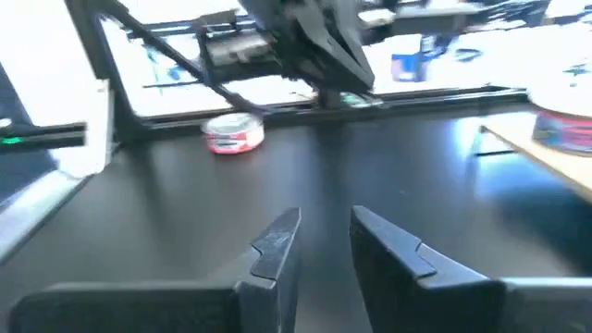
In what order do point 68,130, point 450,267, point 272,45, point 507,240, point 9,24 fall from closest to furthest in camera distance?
point 450,267 < point 272,45 < point 507,240 < point 9,24 < point 68,130

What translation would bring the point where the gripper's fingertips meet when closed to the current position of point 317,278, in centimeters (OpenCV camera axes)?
(0.3, 7.1, 13.1)

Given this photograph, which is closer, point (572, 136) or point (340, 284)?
point (340, 284)

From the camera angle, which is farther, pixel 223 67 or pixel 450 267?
pixel 223 67

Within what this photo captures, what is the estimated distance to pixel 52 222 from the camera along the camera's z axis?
1.094 feet

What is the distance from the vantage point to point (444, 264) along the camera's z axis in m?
0.064

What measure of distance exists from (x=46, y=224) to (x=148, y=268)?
168mm

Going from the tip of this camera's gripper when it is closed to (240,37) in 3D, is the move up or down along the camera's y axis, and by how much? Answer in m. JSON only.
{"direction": "up", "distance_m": 0.114}

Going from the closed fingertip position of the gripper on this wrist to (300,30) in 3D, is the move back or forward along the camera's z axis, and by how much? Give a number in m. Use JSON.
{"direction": "forward", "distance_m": 0.099}

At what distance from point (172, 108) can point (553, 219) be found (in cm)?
56.4

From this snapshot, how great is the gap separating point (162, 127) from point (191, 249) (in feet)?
1.038

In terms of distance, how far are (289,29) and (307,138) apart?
0.907ft

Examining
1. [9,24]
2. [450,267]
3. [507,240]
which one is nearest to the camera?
[450,267]

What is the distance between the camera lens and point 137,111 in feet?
1.666

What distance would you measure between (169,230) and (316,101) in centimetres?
34.1

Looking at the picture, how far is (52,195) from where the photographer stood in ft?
1.242

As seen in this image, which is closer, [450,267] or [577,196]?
[450,267]

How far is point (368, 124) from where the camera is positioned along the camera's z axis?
0.512 m

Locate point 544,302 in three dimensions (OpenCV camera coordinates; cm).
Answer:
(2.8, 1.6, 3.5)

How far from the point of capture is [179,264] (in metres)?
0.265

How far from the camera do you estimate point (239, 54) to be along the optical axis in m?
0.219

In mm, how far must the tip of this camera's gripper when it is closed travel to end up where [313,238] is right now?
178

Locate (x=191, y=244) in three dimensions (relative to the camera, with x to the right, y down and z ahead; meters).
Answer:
(-0.105, 0.074, 0.285)

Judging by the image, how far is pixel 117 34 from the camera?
0.466 m

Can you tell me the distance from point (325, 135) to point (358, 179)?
140 mm

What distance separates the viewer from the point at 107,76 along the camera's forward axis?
0.470 meters

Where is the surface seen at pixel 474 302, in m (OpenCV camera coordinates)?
(0.024, 0.018, 0.041)
